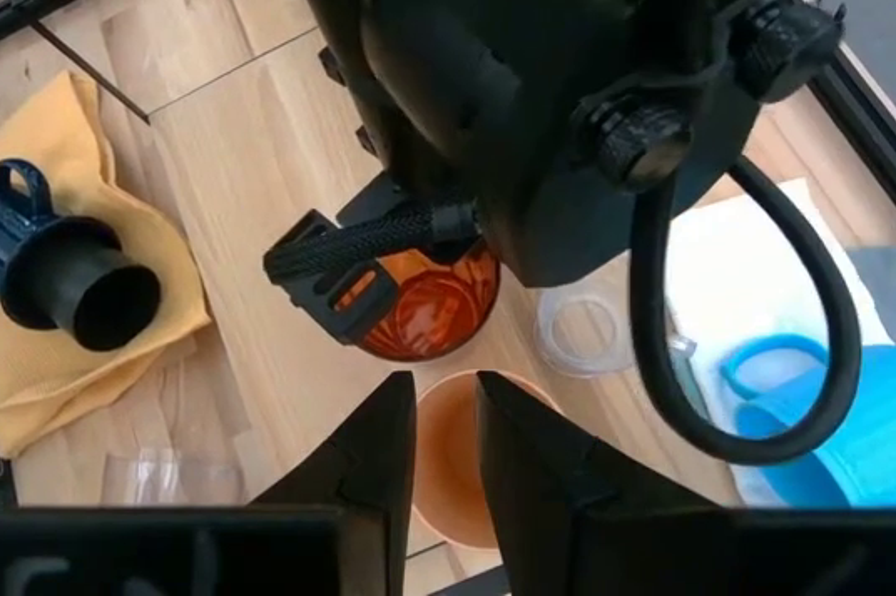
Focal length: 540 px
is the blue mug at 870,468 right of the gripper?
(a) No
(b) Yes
b
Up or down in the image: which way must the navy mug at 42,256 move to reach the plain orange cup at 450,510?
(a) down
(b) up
a
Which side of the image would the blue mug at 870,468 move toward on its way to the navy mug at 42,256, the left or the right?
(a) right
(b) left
b
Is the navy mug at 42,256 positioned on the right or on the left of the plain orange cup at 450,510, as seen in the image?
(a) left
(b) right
a
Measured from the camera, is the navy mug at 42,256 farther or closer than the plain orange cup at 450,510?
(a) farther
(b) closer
a
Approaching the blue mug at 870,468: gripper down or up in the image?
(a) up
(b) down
b
